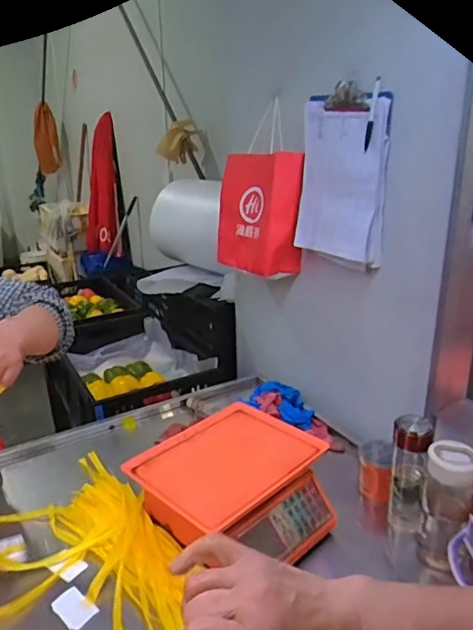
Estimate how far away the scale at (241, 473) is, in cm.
90.5
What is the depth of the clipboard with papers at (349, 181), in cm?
108.2
